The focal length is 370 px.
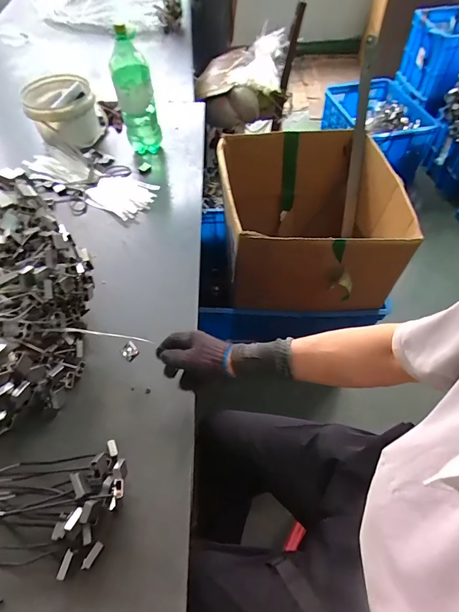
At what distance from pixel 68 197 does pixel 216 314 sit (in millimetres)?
547

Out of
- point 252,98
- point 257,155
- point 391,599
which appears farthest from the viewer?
point 252,98

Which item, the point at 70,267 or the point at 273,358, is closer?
the point at 273,358

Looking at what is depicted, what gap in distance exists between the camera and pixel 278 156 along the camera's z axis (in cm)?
123.5

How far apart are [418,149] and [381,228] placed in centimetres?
145.6

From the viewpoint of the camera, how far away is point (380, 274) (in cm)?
102.9

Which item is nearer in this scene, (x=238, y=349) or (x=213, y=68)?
(x=238, y=349)

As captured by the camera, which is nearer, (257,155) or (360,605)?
(360,605)

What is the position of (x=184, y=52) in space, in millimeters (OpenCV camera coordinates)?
(-231, -1314, 1894)

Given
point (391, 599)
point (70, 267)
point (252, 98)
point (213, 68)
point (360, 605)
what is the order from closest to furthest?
point (391, 599) → point (360, 605) → point (70, 267) → point (252, 98) → point (213, 68)

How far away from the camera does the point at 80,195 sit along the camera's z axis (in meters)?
1.027

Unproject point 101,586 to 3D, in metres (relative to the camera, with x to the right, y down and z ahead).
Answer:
(-0.180, 0.395, 0.515)

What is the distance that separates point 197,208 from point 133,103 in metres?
0.379

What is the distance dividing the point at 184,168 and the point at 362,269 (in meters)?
0.620

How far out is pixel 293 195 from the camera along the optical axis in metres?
1.385

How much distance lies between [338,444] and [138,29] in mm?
2708

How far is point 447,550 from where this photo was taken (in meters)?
0.287

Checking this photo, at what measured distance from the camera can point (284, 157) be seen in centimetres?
124.9

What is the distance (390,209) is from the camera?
112.9 centimetres

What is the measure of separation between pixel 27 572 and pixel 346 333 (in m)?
0.568

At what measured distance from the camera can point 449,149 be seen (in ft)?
7.459

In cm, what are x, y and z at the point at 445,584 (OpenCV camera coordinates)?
(16.8, 21.7, 28.5)

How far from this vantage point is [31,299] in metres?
0.598
